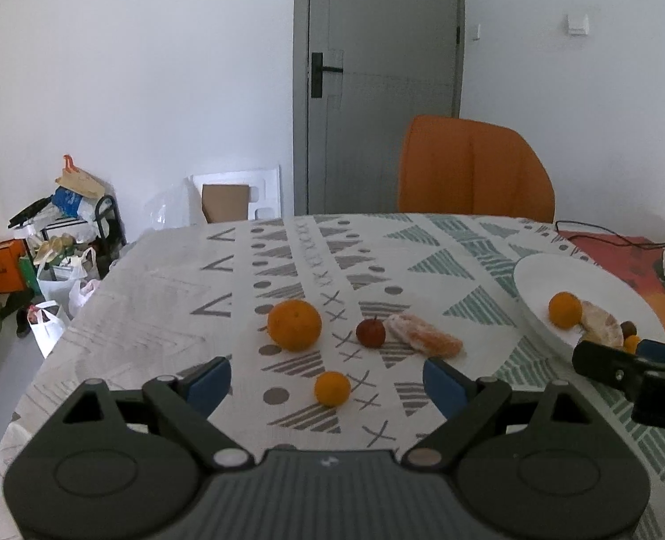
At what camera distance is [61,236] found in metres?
1.382

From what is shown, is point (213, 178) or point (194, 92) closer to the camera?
point (194, 92)

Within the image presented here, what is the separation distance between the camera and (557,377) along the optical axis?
0.225 metres

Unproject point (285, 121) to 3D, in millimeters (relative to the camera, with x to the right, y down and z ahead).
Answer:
(-226, -731, 1492)

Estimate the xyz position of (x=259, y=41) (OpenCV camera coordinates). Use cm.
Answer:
(-34.2, -108.9, 126.6)

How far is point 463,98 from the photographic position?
1.497m

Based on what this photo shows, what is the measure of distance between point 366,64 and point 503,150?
38.48 inches

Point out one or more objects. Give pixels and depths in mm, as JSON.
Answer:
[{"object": "patterned tablecloth", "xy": [163, 297], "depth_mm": 313}, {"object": "small red fruit", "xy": [371, 333], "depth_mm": 260}, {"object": "small orange", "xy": [332, 388], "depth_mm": 208}]

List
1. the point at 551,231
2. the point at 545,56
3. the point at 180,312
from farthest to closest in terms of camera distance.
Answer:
the point at 545,56 → the point at 551,231 → the point at 180,312

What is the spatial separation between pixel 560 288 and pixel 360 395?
27.5 cm

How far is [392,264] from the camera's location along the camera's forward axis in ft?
1.225

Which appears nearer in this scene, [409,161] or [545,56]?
[409,161]

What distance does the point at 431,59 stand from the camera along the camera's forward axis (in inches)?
55.52

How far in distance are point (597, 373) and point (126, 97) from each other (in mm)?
1877

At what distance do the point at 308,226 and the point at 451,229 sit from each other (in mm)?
215

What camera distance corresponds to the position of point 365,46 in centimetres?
134.3

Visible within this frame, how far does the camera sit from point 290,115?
1.482 metres

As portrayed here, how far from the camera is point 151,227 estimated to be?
4.827ft
